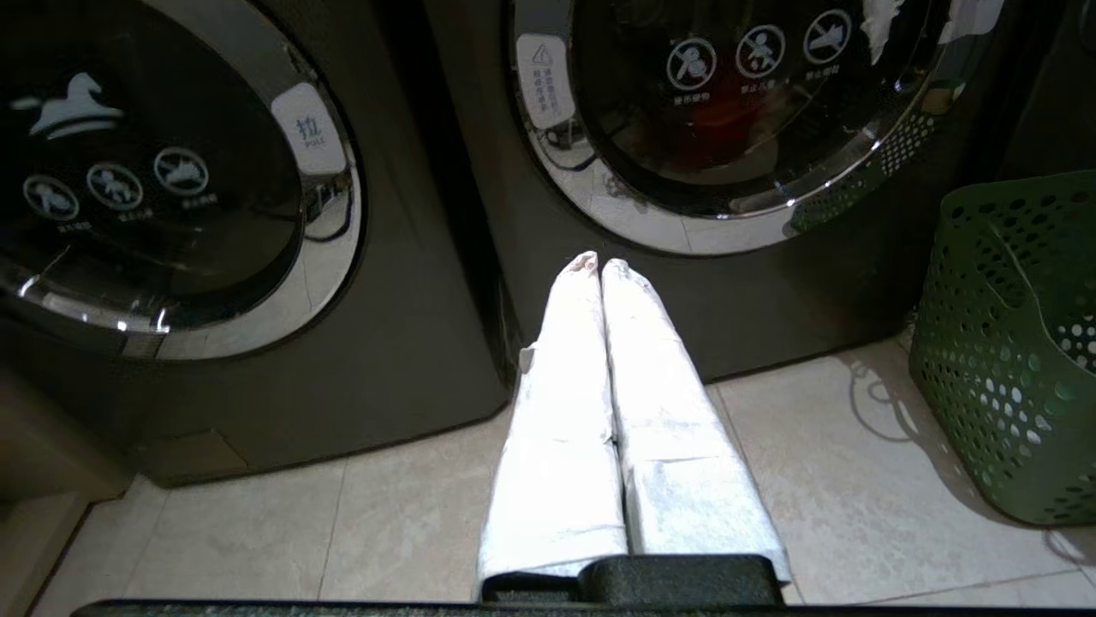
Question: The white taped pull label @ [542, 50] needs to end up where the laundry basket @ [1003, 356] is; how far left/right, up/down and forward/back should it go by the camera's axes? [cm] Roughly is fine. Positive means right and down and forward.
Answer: (53, 32, 5)

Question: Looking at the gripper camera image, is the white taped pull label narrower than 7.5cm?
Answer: yes

